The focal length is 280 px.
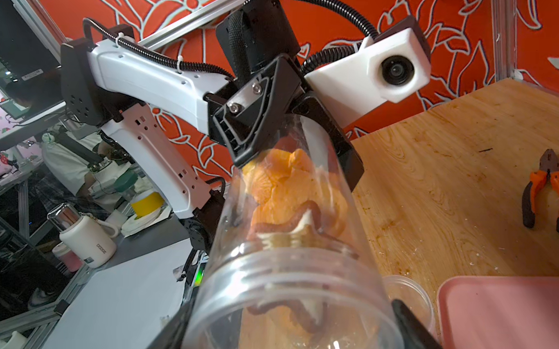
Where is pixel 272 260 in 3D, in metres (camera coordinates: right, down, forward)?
(-0.002, 0.022, 0.079)

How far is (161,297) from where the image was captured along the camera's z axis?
0.609m

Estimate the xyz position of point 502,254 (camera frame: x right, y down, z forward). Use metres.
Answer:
(0.304, 0.101, 0.361)

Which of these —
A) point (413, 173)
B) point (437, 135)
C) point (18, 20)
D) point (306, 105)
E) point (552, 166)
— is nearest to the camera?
point (306, 105)

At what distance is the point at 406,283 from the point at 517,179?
12.83 inches

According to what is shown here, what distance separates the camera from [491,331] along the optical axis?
307 mm

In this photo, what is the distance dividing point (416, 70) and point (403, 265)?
0.336 meters

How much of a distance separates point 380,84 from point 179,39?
2.114 ft

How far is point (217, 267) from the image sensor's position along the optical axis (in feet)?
0.284

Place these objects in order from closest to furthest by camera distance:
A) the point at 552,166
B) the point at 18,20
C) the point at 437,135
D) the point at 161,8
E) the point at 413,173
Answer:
the point at 552,166
the point at 413,173
the point at 437,135
the point at 161,8
the point at 18,20

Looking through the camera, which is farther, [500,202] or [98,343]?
[98,343]

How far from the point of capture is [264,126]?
5.89 inches

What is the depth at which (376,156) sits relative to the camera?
2.140 feet

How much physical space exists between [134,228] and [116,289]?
0.213 metres

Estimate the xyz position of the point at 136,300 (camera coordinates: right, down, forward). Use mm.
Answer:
(-312, 257, 639)

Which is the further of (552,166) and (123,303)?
(123,303)

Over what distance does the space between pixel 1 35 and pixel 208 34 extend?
540 mm

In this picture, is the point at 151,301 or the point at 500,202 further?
the point at 151,301

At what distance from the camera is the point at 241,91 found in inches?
7.27

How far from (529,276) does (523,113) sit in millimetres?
374

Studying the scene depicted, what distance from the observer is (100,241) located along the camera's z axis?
820 mm

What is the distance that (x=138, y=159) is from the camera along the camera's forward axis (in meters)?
0.452

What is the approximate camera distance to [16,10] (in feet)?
2.378
